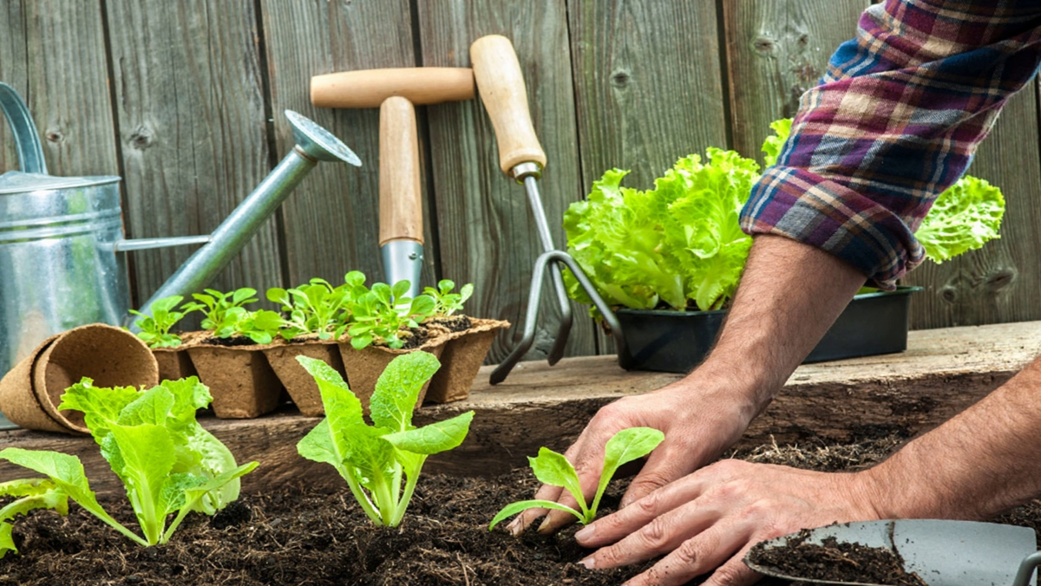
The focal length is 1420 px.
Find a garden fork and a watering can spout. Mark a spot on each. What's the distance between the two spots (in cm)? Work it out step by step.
Garden fork: at (529, 172), depth ≈ 113.0 cm
Watering can spout: at (255, 208), depth ≈ 110.7 cm
Difference across the image ≈ 21.5 cm
Depth difference = 113.0 - 110.7 = 2.3 cm
Distance = sqrt(difference across the image^2 + depth difference^2) = sqrt(21.5^2 + 2.3^2) = 21.6 cm
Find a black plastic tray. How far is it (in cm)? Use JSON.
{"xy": [703, 328], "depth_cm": 106.9}
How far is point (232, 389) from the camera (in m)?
1.011
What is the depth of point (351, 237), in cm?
124.3
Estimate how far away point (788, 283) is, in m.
0.934
